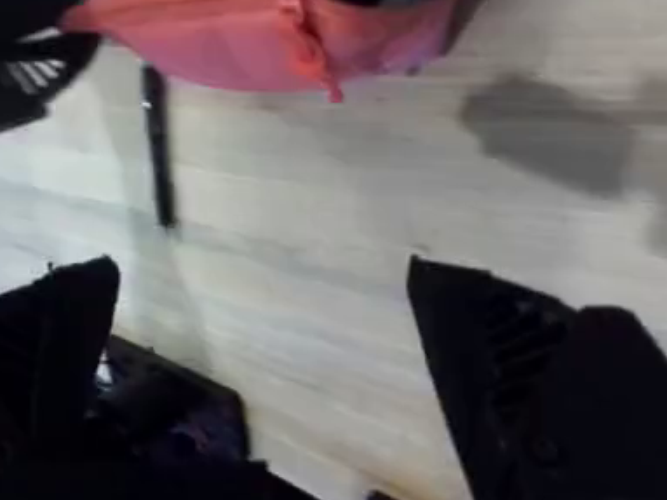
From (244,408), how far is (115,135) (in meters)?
0.254

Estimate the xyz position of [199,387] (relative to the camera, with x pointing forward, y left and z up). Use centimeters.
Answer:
(54.8, 11.7, -12.0)

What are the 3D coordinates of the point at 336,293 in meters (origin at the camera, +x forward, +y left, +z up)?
(0.419, -0.001, -0.028)

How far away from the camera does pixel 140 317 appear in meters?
0.598

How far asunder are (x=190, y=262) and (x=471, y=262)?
24.9 centimetres

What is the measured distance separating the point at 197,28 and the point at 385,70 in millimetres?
90

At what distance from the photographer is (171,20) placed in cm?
29.3

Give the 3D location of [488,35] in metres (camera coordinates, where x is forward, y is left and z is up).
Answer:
(0.297, -0.070, 0.098)

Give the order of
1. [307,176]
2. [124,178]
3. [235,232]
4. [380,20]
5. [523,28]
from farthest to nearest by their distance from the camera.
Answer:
[124,178] → [235,232] → [307,176] → [523,28] → [380,20]

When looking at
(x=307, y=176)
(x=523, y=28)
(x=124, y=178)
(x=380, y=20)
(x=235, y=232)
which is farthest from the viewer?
(x=124, y=178)

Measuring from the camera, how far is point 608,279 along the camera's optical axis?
306 mm

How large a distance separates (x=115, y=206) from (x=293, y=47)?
1.123 ft

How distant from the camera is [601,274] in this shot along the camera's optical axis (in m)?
0.307

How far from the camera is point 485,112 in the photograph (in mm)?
311

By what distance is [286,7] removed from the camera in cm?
24.9

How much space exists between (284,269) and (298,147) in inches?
3.61

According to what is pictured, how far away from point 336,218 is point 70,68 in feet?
0.584

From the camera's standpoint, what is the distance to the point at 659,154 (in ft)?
0.897

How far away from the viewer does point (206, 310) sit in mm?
521

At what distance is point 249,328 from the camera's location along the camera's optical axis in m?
0.493

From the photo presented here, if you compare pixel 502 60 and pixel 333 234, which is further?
pixel 333 234

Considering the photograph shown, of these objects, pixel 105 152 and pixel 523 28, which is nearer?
pixel 523 28
